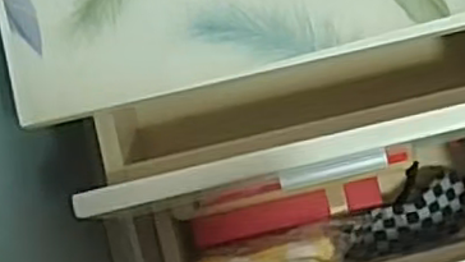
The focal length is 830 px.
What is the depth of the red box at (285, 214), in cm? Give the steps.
Edges: (189, 235), (380, 187)
True span: about 23.3 cm
Span in the image = sqrt((380 - 189)^2 + (235 - 187)^2) = 197 px
Depth = focal length * true span / span in the image = 830 * 23.3 / 197 = 98.2 cm
